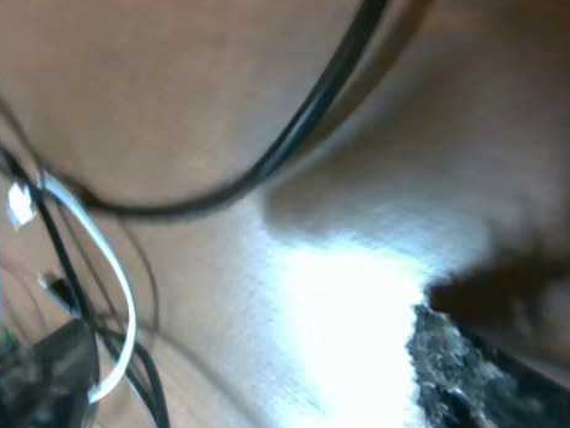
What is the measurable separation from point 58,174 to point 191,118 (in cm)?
9.0

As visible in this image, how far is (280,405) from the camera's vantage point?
5.56 inches

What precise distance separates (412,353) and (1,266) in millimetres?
260

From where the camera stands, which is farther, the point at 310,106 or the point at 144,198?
the point at 144,198

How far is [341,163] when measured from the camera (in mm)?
98

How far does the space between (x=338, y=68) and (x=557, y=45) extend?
3.9cm

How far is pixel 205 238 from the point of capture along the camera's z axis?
0.13 m

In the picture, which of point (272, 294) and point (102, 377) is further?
point (102, 377)

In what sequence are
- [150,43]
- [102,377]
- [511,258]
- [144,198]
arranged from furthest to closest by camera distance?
[102,377]
[144,198]
[150,43]
[511,258]

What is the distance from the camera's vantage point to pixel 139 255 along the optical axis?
15.6 centimetres

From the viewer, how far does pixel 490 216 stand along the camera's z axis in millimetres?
86

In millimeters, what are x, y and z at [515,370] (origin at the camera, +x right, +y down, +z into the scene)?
(39, 27, 72)

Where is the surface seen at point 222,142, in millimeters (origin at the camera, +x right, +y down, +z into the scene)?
(-18, -21, 114)

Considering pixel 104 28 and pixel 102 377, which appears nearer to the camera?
pixel 104 28

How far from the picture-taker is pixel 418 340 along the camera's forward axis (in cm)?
9.0

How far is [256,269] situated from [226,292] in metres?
0.02

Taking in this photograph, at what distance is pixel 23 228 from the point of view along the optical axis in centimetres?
20.6

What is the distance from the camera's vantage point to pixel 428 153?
8.8cm

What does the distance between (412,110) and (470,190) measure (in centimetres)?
2.0

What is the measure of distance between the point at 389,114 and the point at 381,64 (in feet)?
0.04

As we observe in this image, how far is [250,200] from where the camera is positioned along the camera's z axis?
11.6cm

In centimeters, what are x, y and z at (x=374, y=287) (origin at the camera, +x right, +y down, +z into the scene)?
(2.3, 1.9, 10.5)

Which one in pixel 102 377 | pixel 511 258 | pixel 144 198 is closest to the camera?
pixel 511 258
